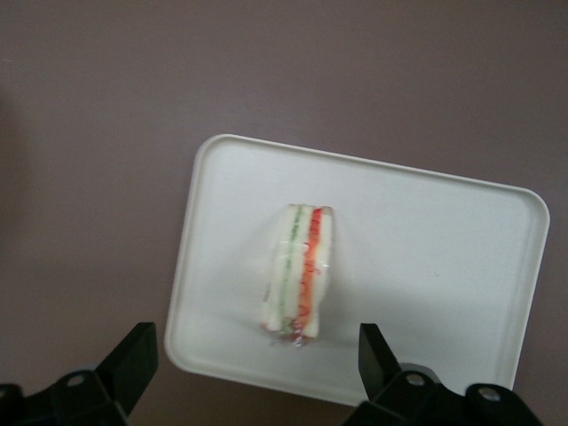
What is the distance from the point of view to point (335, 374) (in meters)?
0.38

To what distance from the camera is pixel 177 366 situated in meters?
0.39

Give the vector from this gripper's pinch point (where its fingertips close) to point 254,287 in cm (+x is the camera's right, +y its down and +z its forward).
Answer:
(-2.3, 2.6, 21.8)

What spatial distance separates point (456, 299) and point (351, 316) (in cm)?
11.5

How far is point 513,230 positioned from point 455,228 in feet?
0.20

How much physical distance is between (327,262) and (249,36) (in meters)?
0.26

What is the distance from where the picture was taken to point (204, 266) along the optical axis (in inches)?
15.11

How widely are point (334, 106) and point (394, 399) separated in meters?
0.33

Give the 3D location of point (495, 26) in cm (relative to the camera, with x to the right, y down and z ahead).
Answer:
(22.1, -20.2, 36.1)

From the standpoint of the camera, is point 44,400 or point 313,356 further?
point 313,356

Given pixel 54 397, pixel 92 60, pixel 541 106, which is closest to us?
pixel 54 397

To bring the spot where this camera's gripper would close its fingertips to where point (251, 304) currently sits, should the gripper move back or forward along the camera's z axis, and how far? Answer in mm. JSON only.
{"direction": "forward", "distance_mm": 218}

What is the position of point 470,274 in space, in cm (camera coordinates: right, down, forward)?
(19.9, 6.2, 36.9)

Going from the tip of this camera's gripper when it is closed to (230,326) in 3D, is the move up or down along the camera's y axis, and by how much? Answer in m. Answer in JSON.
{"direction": "down", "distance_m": 0.069}

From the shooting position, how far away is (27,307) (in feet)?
1.31

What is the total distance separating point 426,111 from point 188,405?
421mm

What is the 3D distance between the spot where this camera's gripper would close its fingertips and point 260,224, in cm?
22.1

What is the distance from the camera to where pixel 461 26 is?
0.36 m

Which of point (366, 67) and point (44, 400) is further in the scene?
point (366, 67)

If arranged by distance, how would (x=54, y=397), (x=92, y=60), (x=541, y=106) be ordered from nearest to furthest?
(x=54, y=397) → (x=541, y=106) → (x=92, y=60)

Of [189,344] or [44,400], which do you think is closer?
[44,400]

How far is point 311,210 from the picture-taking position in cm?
36.9

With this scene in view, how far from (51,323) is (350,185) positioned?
0.38 metres

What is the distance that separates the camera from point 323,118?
373 mm

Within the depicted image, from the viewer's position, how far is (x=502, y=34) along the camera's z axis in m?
0.36

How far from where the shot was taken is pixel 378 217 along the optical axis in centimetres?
37.3

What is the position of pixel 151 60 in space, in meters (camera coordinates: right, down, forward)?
(-0.151, -0.175, 0.382)
